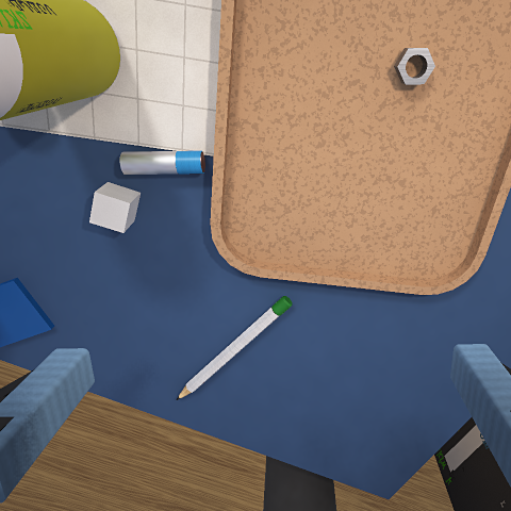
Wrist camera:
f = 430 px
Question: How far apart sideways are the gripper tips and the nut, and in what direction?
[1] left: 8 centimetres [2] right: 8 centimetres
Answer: [2]

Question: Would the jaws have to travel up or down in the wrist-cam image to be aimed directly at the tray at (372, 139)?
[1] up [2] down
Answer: [1]

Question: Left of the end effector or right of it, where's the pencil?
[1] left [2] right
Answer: [1]

